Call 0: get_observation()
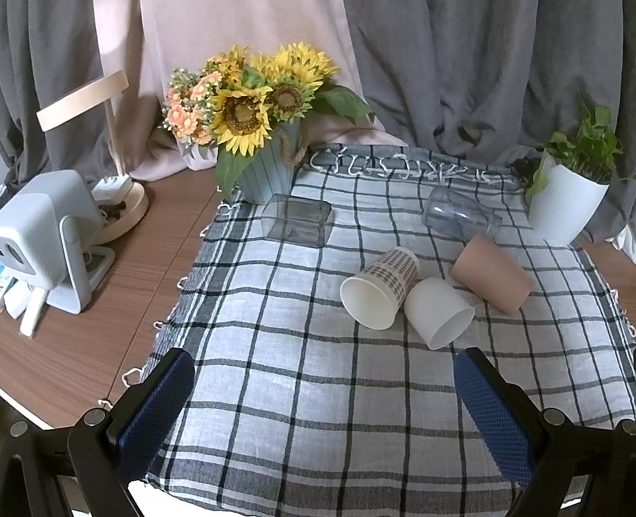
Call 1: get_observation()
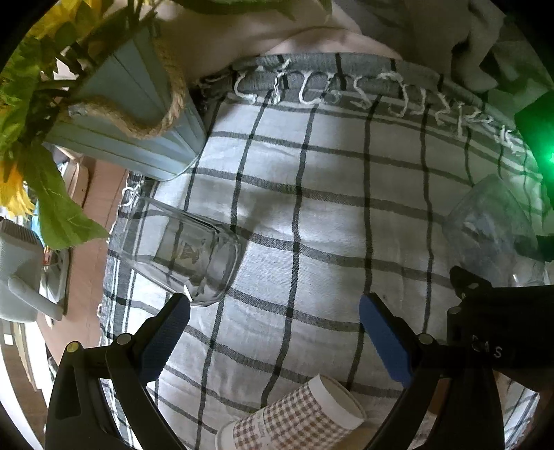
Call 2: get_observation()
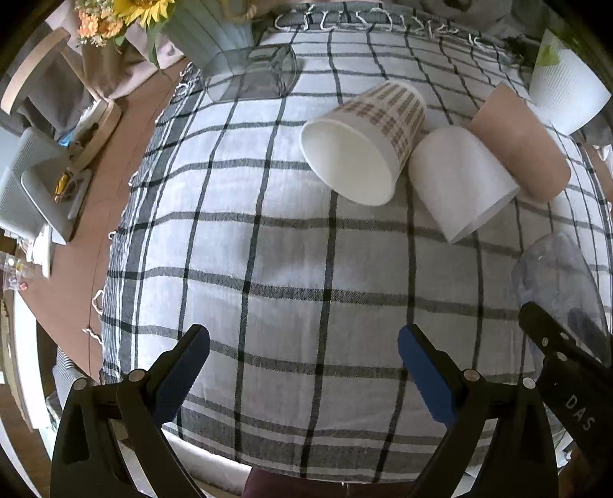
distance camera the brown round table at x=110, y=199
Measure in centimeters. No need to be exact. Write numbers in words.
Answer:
twenty-four centimetres
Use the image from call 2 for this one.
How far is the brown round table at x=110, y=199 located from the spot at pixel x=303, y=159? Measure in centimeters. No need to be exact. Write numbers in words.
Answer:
twenty-seven centimetres
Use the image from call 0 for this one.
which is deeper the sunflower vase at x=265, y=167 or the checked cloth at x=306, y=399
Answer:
the sunflower vase
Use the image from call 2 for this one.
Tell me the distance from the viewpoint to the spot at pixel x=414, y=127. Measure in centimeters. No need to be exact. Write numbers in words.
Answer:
thirteen centimetres
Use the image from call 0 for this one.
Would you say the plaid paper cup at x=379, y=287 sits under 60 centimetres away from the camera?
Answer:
yep
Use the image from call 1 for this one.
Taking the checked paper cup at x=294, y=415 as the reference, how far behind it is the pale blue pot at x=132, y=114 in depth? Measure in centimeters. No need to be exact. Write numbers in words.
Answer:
two centimetres
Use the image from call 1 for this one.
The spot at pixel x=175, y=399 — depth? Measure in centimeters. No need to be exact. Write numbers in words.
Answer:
sixteen centimetres
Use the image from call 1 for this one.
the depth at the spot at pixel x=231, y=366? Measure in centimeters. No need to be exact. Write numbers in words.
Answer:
sixteen centimetres
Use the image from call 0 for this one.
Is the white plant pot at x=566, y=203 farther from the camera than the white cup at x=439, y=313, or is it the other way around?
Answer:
the white plant pot
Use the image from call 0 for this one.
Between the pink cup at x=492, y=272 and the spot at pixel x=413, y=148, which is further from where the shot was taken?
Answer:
the spot at pixel x=413, y=148
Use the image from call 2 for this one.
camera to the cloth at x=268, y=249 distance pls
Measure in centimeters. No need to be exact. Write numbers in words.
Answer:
eighteen centimetres
